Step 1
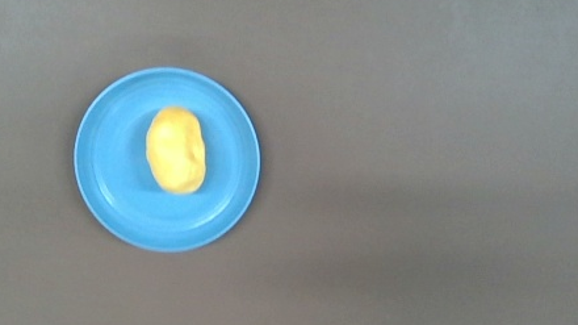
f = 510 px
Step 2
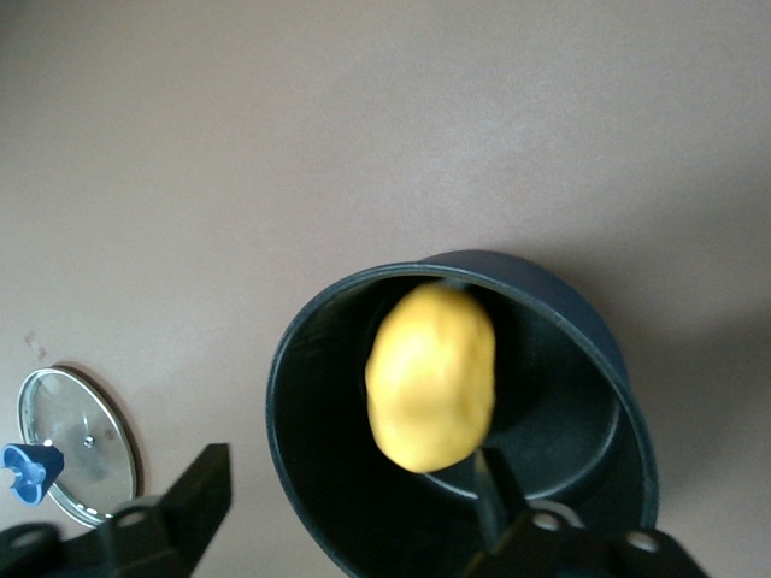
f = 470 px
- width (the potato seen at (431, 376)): 5.8 cm.
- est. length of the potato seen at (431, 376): 8.5 cm.
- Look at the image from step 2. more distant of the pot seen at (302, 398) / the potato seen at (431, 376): The pot.
